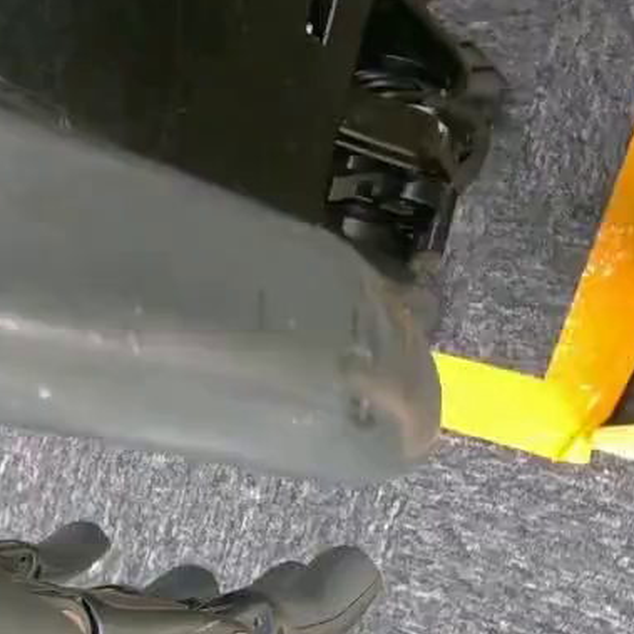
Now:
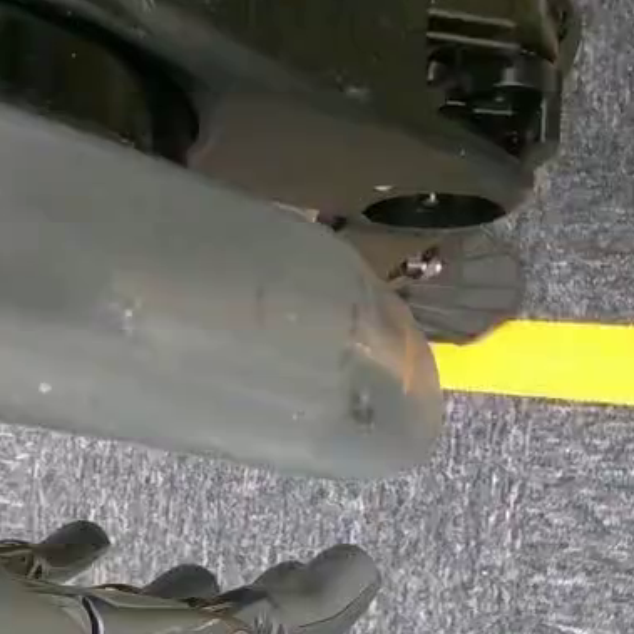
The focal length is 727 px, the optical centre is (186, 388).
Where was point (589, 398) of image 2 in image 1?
[477, 434]
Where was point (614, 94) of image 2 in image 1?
[556, 156]
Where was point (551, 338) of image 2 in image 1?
[455, 372]
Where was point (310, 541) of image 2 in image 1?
[205, 519]
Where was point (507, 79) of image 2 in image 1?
[403, 192]
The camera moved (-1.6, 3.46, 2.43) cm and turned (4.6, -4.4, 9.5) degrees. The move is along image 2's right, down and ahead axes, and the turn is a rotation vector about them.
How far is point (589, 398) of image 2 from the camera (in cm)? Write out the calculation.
In image 1: (477, 434)
Lens distortion: small
With the camera's turn undone = (477, 434) rotated by (-4.6, 4.4, -9.5) degrees = (554, 440)
Shift in y = 440 - 398 = 42 px
Pixels from centre = 440 - 388 = 52 px
Depth = (focal length · move down - pixels from centre · move ahead) / shift = (727 · 3.46 - 52 · 2.43) / 42 = (2515.42 - 126.36) / 42 = 2389.06 / 42 = 56.9 cm
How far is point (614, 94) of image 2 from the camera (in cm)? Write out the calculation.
In image 1: (556, 156)
Lens distortion: small
With the camera's turn undone = (556, 156) rotated by (-4.6, 4.4, -9.5) degrees = (578, 148)
Shift in y = 148 - 94 = 54 px
Pixels from centre = 148 - 388 = -240 px
Depth = (focal length · move down - pixels from centre · move ahead) / shift = (727 · 3.46 - (-240) · 2.43) / 54 = (2515.42 - (-583.2)) / 54 = 3098.62 / 54 = 57.4 cm
